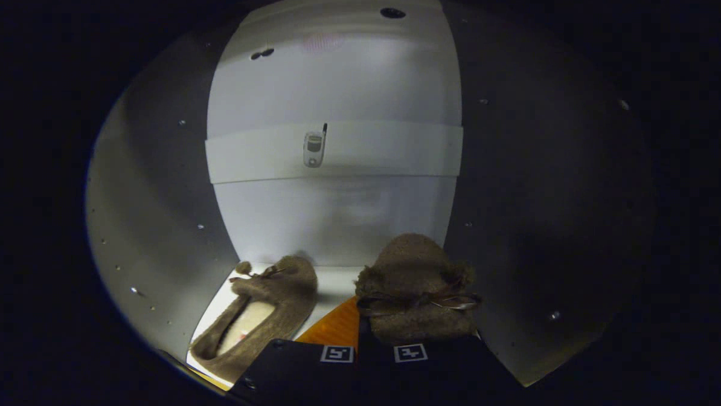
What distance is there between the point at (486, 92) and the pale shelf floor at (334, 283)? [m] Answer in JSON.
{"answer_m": 0.325}

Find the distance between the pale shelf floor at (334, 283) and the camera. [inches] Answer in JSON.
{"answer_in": 9.9}

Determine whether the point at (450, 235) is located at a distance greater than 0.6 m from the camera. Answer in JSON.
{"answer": false}

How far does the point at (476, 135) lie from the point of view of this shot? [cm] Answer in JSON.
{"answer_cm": 17.8}

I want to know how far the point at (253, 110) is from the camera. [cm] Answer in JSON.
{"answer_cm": 19.3}

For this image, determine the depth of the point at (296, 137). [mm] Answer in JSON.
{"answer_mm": 210}

